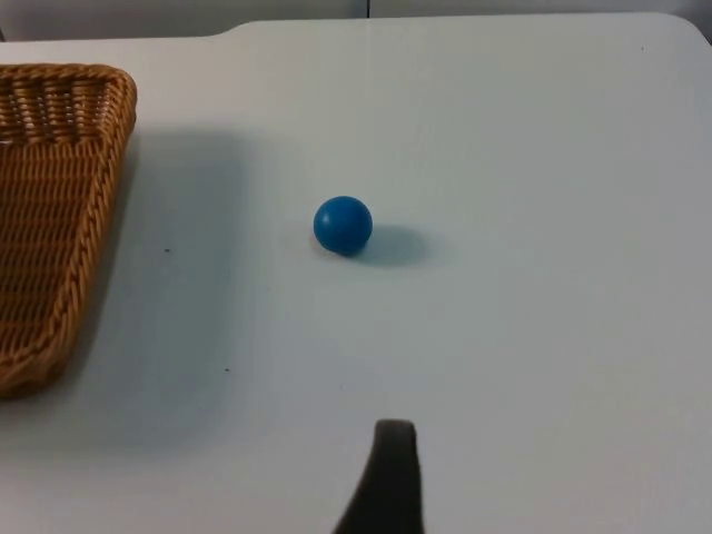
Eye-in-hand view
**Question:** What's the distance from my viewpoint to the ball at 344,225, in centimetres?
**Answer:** Looks like 49.0 cm.

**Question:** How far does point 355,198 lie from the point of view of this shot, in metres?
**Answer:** 0.506 m.

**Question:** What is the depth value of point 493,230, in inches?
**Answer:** It's roughly 21.2 in from the lens.

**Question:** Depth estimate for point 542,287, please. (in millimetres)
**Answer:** 501 mm from the camera.

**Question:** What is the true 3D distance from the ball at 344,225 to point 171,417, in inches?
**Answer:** Roughly 7.0 in.

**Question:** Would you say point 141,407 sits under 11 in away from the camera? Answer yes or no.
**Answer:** no

